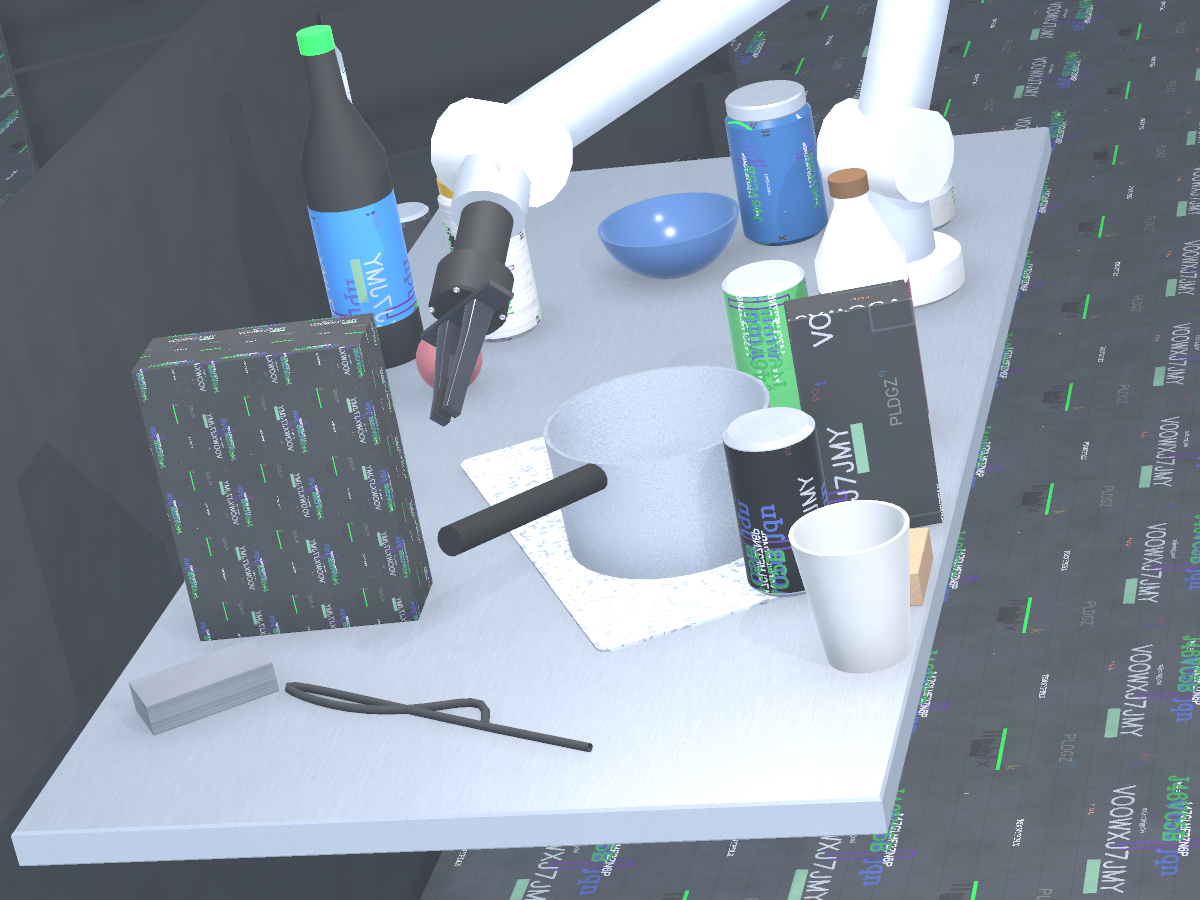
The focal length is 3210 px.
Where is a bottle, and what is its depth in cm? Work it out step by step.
Location: (354, 207)
Edges: (312, 26), (388, 368)
Size in the image = √((388 - 312)² + (368 - 26)²) = 350 px
Real size ≈ 30.8 cm
Distance = focal length · real size / size in the image = 3210 · 30.8 / 350 = 282.5 cm
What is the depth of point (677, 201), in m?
2.954
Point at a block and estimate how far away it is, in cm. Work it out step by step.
Location: (203, 686)
Edges: (136, 710), (271, 663)
Size in the image = √((271 - 136)² + (710 - 663)²) = 143 px
Real size ≈ 10.0 cm
Distance = focal length · real size / size in the image = 3210 · 10.0 / 143 = 224.5 cm
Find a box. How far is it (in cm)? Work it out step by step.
Location: (867, 396)
Edges: (814, 419), (925, 400)
Size in the image = √((925 - 814)² + (419 - 400)²) = 113 px
Real size ≈ 8.0 cm
Distance = focal length · real size / size in the image = 3210 · 8.0 / 113 = 227.3 cm
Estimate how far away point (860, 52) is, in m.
5.617
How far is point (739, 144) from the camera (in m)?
2.885
